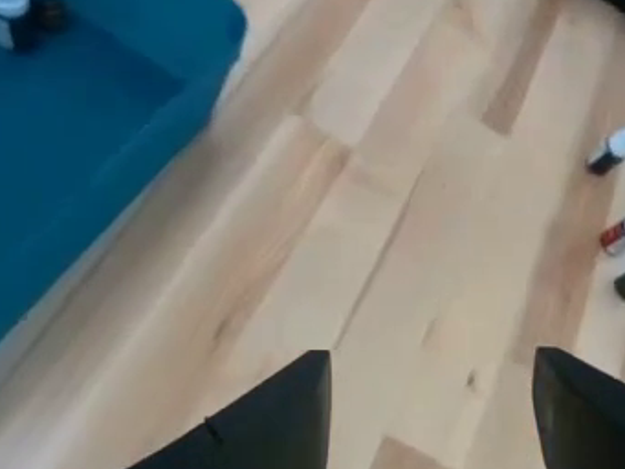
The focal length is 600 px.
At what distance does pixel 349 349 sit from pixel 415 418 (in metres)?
0.05

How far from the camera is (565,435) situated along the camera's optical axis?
84 mm

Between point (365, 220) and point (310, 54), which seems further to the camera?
point (310, 54)

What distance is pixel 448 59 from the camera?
428mm

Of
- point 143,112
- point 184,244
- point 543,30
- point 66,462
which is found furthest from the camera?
point 543,30

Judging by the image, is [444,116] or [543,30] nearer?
[444,116]

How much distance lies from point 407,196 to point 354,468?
16.4cm

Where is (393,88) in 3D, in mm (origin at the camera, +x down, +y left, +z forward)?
(-97, -55, 401)

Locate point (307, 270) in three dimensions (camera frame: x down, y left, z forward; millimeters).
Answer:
(20, 2, 325)

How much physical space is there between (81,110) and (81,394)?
0.15 meters

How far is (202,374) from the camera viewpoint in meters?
0.29

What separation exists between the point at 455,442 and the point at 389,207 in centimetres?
14.1

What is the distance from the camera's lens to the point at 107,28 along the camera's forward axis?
0.36 metres

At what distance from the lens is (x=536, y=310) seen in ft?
1.15

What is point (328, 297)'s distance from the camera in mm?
321

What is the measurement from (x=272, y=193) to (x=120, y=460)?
0.16m

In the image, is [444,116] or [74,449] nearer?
[74,449]

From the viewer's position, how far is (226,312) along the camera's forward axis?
0.997 feet

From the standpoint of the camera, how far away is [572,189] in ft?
1.33

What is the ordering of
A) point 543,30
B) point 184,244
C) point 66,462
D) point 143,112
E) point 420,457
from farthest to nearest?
point 543,30
point 143,112
point 184,244
point 420,457
point 66,462

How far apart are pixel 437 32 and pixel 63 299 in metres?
0.31

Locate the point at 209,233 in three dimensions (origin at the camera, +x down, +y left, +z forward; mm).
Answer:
(0, 53, 321)

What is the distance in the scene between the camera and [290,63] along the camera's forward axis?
1.271 feet
